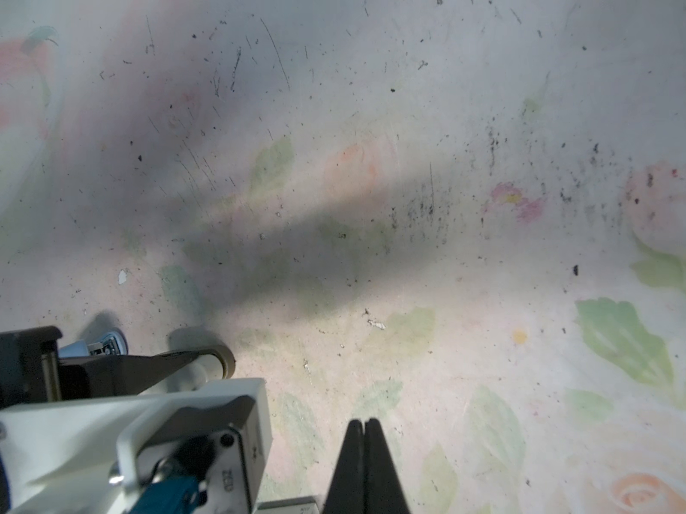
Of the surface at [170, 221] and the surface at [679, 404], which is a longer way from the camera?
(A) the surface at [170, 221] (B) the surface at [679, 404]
A
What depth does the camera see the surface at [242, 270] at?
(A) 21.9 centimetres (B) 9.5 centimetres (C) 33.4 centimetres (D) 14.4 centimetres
A
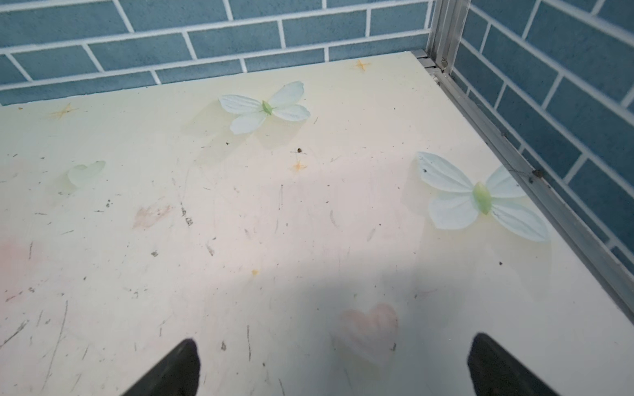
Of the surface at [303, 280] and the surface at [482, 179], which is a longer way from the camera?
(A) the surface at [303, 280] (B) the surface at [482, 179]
B
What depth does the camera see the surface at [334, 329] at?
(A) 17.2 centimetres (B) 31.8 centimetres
A
